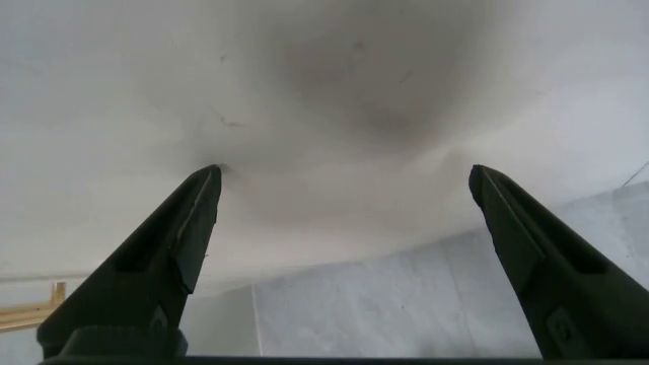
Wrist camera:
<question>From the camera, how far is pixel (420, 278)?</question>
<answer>0.665 meters</answer>
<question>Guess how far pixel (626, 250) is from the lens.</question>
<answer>0.495 meters</answer>
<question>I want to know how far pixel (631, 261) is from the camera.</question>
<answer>0.492 meters</answer>
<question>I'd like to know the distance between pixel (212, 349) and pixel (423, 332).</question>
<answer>0.468 meters</answer>
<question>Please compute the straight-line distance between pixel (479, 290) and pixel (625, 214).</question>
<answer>0.252 meters</answer>
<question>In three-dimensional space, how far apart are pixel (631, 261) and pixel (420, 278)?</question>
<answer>0.327 meters</answer>
